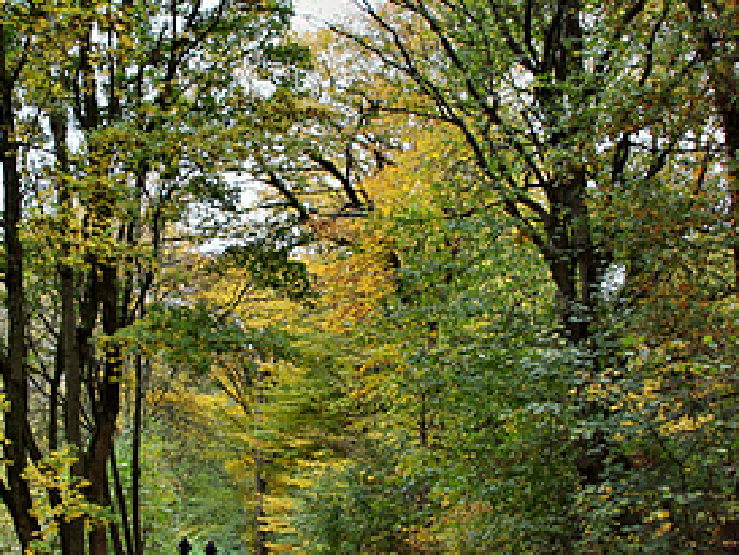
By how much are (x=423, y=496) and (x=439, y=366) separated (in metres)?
6.86

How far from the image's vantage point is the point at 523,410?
34.8 feet

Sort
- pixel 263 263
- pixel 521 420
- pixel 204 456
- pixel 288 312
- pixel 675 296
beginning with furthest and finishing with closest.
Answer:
pixel 204 456 → pixel 288 312 → pixel 263 263 → pixel 521 420 → pixel 675 296

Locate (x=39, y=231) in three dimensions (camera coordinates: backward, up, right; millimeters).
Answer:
(-9678, 464, -3357)

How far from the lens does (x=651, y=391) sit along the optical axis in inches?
326

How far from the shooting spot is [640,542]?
10118mm

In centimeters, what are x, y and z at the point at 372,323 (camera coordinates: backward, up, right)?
(-1581, -77, 2)

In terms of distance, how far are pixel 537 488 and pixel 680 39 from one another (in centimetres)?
560

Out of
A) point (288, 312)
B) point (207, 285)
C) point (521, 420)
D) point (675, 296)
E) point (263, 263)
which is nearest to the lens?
point (675, 296)

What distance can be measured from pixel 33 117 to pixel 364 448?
1535cm

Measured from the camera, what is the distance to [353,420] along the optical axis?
2591cm

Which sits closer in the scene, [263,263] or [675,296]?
[675,296]

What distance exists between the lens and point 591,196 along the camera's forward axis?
10.5 metres

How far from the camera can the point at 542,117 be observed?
1264 centimetres

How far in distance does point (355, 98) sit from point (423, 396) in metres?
5.34

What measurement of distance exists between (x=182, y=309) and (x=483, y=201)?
4854mm

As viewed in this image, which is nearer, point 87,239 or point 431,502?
point 87,239

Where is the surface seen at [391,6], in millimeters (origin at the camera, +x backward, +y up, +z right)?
(-16998, 4536, 321)

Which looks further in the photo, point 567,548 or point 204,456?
point 204,456

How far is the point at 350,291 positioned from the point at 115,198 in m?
9.91

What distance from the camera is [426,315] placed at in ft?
45.5

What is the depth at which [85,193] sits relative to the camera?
10.1m

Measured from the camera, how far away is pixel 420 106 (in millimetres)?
15555
